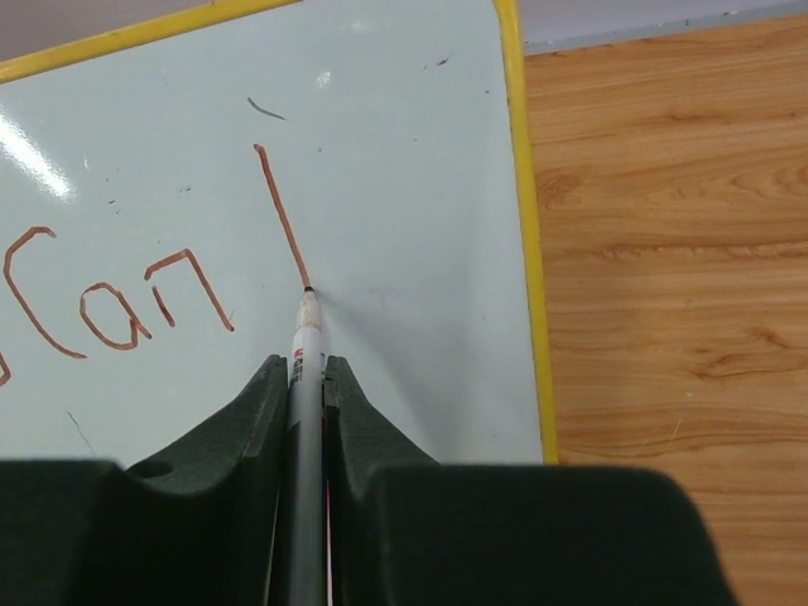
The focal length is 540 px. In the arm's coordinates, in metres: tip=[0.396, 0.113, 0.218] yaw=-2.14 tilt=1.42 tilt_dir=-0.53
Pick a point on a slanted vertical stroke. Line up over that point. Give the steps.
Slanted vertical stroke: at (282, 215)
Where the gripper would land: (310, 371)
Offset right in the picture ≈ -0.012 m
Offset up in the picture ≈ 0.058 m
Picture right, in the arm's axes = (cos(yaw), sin(yaw)) = (cos(-2.14), sin(-2.14)) = (-0.539, -0.842)
Picture up, in the arm's axes = (-sin(yaw), cos(yaw)) = (0.842, -0.539)
Move = offset right * picture right + offset up * picture up = -0.012 * (-0.539, -0.842) + 0.058 * (0.842, -0.539) = (0.055, -0.021) m
Target = tip + move = (0.396, 0.113) + (0.055, -0.021) = (0.451, 0.092) m
Distance to move = sqrt(0.055^2 + (-0.021)^2) = 0.059 m
Lined up to begin with (within 0.02 m)? 0.059 >= 0.02, so no
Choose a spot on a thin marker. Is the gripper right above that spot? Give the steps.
Thin marker: at (309, 347)
Where the gripper would land: (310, 371)
Offset right in the picture ≈ 0.000 m
Offset up in the picture ≈ 0.006 m
Picture right, in the arm's axes = (cos(yaw), sin(yaw)) = (cos(-2.14), sin(-2.14)) = (-0.539, -0.842)
Picture up, in the arm's axes = (-sin(yaw), cos(yaw)) = (0.842, -0.539)
Move = offset right * picture right + offset up * picture up = 0.000 * (-0.539, -0.842) + 0.006 * (0.842, -0.539) = (0.005, -0.003) m
Target = tip + move = (0.396, 0.113) + (0.005, -0.003) = (0.401, 0.110) m
Distance to move = sqrt(0.005^2 + (-0.003)^2) = 0.006 m
Lined up (within 0.02 m)? 0.006 < 0.02, so yes
